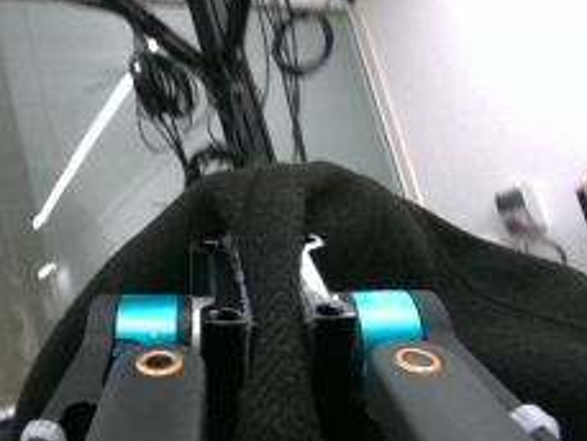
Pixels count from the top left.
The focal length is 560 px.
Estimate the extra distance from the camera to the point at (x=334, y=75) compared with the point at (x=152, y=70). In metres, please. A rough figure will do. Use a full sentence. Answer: Seen from the camera, the point at (x=334, y=75) lies further off than the point at (x=152, y=70) by about 2.4 m.
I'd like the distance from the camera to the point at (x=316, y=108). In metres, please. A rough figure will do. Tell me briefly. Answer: The depth of the point at (x=316, y=108) is 3.4 m.
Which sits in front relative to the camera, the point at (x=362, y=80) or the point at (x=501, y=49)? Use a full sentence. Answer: Of the point at (x=362, y=80) and the point at (x=501, y=49), the one in front from the camera's view is the point at (x=501, y=49).
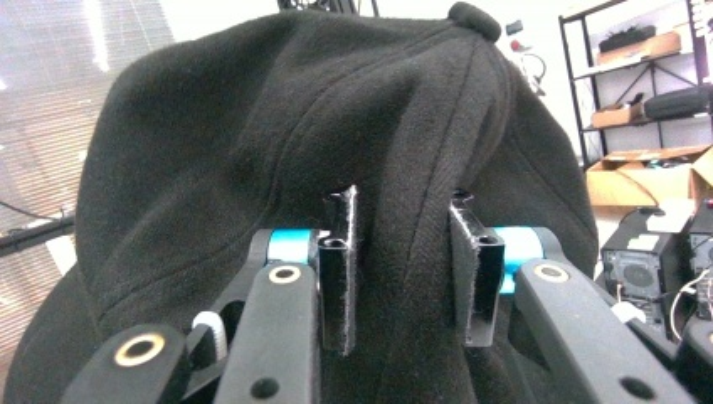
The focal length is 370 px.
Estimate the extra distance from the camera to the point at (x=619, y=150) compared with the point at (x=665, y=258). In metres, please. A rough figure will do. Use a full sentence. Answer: Seen from the camera, the point at (x=619, y=150) lies further off than the point at (x=665, y=258) by about 1.5 m.
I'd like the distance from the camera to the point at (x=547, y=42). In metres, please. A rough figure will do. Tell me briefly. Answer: The depth of the point at (x=547, y=42) is 2.8 m.
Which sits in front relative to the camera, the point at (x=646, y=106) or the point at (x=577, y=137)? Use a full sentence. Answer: Of the point at (x=646, y=106) and the point at (x=577, y=137), the one in front from the camera's view is the point at (x=646, y=106).
